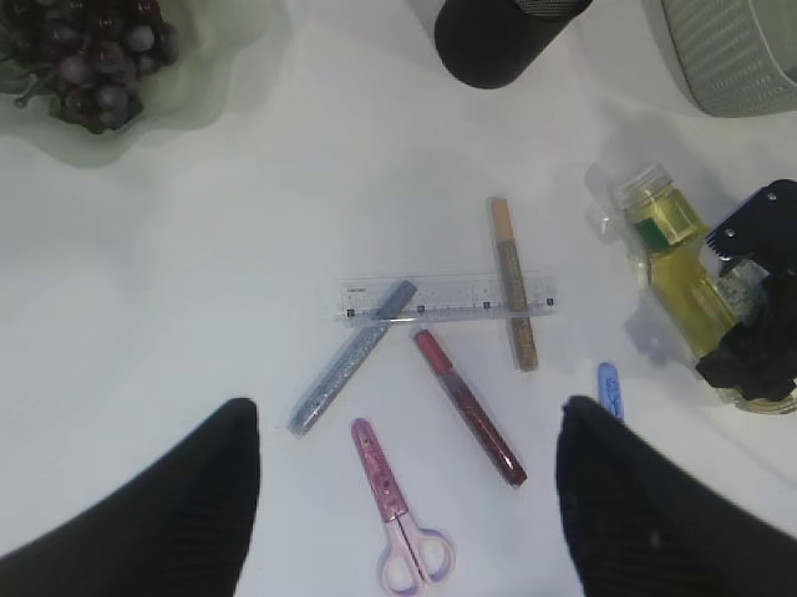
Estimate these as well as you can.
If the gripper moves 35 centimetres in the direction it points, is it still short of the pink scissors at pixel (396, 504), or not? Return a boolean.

false

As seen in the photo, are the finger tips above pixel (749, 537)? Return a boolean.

true

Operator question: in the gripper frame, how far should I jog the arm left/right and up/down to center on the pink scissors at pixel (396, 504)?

0.5 centimetres to the left, then 22.0 centimetres down

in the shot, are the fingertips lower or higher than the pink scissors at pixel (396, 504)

higher

